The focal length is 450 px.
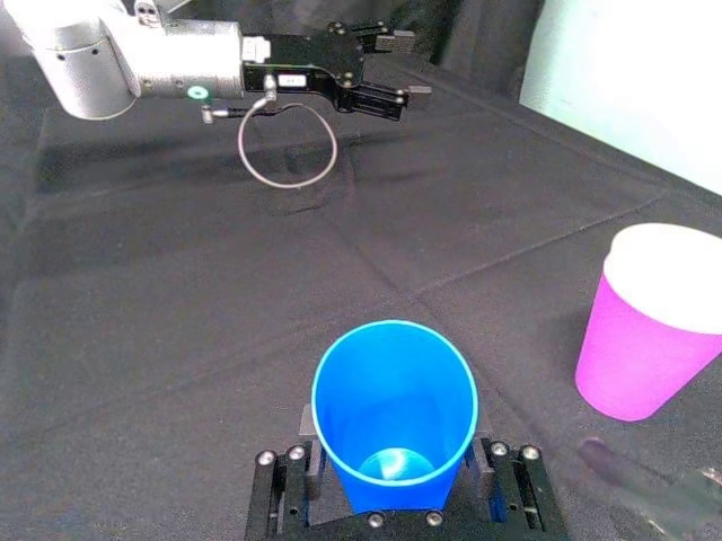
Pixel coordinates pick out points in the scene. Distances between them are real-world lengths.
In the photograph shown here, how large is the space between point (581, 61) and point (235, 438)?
87.7 cm

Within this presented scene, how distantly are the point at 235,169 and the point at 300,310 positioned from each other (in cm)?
23.1

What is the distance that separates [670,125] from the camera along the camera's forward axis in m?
0.693

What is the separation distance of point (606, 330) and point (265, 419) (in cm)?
18.2

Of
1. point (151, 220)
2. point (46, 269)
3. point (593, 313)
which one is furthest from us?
point (151, 220)

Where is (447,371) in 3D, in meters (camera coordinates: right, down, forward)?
(0.032, 0.036, 0.171)

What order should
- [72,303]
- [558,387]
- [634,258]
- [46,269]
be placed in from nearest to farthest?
[634,258], [558,387], [72,303], [46,269]

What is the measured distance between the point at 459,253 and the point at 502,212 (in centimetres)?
7.7

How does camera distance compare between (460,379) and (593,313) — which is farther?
(593,313)

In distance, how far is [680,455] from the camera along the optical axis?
22.5cm

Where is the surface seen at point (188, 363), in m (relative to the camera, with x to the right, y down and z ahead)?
(-0.109, 0.053, 0.273)

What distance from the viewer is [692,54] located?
64.0cm

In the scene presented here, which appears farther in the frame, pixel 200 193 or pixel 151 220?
pixel 200 193

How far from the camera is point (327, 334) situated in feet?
0.957

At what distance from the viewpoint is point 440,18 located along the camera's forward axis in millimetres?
795

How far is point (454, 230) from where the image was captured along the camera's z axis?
0.380 meters

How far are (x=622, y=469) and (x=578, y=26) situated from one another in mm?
829

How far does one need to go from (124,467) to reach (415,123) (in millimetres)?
483

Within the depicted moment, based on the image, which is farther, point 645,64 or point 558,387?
point 645,64

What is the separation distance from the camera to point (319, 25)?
738mm

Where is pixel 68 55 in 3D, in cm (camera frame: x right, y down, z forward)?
(-20.5, -15.4, 30.4)

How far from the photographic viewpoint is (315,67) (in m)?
0.345

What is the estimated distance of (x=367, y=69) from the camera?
0.738 m
